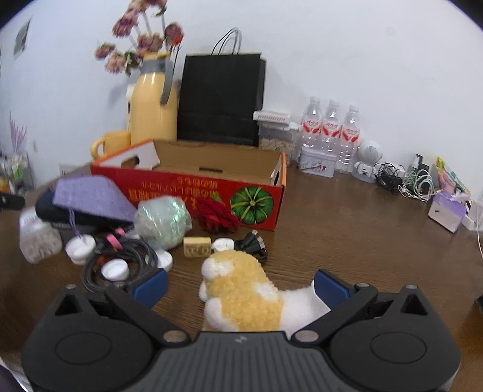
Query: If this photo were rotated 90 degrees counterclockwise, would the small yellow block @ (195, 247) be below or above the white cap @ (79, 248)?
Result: above
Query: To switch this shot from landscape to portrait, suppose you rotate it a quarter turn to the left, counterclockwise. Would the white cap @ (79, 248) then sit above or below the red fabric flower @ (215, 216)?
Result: below
